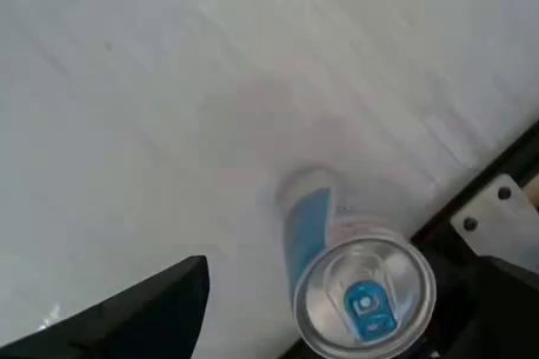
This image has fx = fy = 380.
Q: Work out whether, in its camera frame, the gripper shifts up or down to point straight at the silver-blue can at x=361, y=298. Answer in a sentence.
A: Per the wrist feed, pointing the jaws at the silver-blue can at x=361, y=298 needs a move down.
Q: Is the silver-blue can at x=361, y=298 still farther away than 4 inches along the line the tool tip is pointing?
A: No
